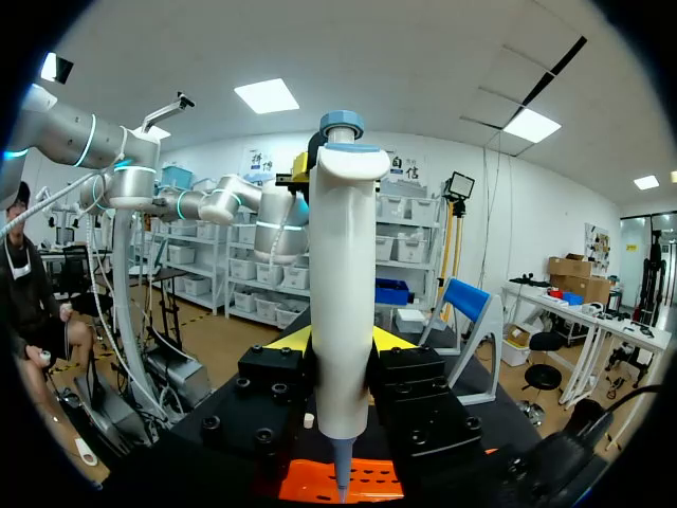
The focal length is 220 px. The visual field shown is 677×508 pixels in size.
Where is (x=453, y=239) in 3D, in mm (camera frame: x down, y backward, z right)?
(-97, -2516, 1359)

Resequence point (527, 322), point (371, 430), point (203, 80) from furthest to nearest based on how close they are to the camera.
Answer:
point (527, 322)
point (203, 80)
point (371, 430)

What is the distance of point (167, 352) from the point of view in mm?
901

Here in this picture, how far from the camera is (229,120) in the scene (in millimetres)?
2460

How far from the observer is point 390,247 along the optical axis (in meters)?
2.09

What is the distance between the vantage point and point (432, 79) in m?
1.48

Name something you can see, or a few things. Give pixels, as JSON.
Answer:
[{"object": "pipette", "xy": [341, 254]}]

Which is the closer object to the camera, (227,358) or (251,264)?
(227,358)

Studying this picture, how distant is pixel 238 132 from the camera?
2894 millimetres

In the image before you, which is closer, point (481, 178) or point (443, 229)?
point (443, 229)

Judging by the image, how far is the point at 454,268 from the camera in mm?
2188

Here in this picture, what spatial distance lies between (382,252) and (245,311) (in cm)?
176.6

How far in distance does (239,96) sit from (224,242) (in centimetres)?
184.5

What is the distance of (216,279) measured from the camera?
252.6 centimetres

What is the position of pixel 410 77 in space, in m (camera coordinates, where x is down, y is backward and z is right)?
(-1.534, -1.520, 0.615)

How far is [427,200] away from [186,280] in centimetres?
328.3

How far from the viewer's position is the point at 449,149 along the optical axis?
2560 mm

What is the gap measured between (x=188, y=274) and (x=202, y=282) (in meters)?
0.35
